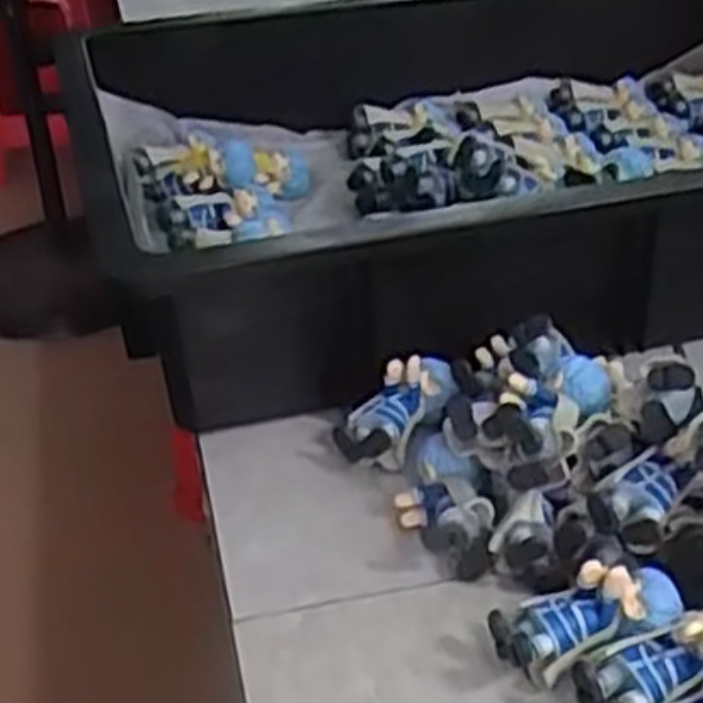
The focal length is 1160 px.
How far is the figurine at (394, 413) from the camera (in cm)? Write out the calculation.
Edges: (440, 359), (352, 464)
Real size ≈ 5.7 cm
Size in pixels = sqrt((440 - 352)^2 + (464 - 359)^2) = 137 px
Depth = focal length * real size / size in pixels = 1160 * 5.7 / 137 = 48.3 cm
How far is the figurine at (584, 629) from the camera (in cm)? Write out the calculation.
Edges: (503, 658), (667, 575)
Real size ≈ 6.1 cm
Size in pixels = sqrt((667 - 503)^2 + (658 - 575)^2) = 184 px
Depth = focal length * real size / size in pixels = 1160 * 6.1 / 184 = 38.5 cm
